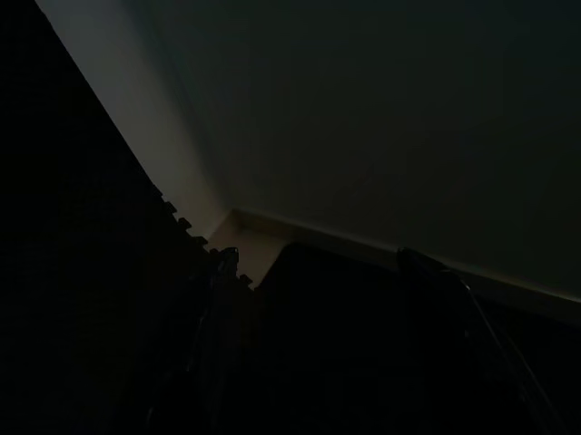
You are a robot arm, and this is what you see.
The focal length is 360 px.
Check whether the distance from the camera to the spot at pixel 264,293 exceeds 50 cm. yes
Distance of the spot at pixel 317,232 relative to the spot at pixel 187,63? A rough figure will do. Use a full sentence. The vector from the spot at pixel 187,63 to the spot at pixel 317,232 has a length of 51 cm.
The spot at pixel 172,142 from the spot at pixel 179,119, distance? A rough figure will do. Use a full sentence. Taking depth into account, the spot at pixel 172,142 and the spot at pixel 179,119 are 6 cm apart.
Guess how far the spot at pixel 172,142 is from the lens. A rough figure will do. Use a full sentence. The camera's distance to the spot at pixel 172,142 comes out to 85 cm.
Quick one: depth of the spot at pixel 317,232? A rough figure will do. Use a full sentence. From where the picture was taken, the spot at pixel 317,232 is about 97 cm away.
